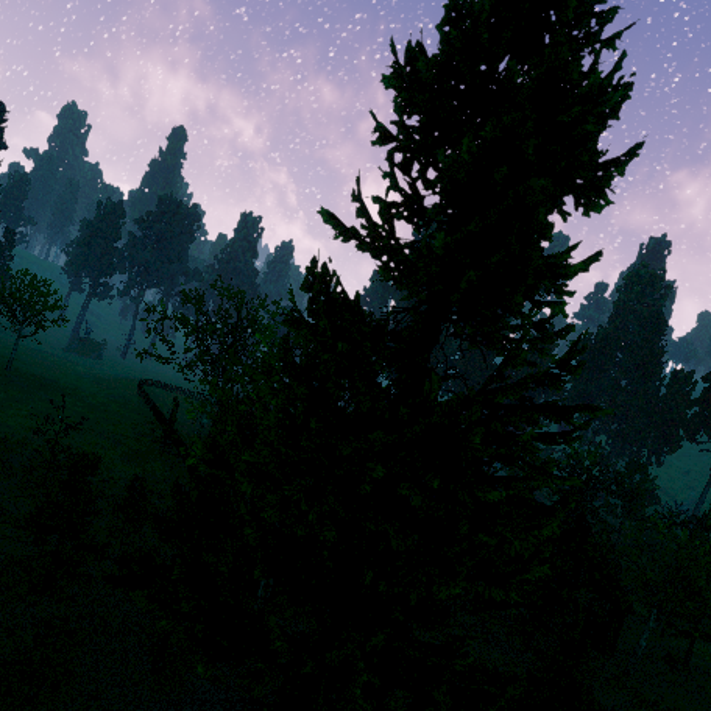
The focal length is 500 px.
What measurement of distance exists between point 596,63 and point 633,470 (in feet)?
228

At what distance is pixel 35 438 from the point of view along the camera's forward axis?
34460 mm

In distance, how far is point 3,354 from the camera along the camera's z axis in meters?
60.8

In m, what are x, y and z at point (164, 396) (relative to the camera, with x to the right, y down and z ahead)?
(-29.04, 6.38, 73.13)

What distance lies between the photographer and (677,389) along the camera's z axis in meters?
83.4

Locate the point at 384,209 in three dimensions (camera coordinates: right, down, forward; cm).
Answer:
(53, -291, 1055)

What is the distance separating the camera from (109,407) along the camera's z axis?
52.7 metres

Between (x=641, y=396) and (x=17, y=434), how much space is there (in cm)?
8496

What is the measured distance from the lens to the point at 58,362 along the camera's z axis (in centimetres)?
7230

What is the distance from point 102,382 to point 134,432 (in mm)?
24787

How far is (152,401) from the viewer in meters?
61.8

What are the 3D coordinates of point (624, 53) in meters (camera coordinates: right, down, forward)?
(4.98, -5.59, 10.37)

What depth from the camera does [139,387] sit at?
219ft

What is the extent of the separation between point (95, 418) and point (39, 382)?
10194mm

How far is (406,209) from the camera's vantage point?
38.2 feet

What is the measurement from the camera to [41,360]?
68176mm
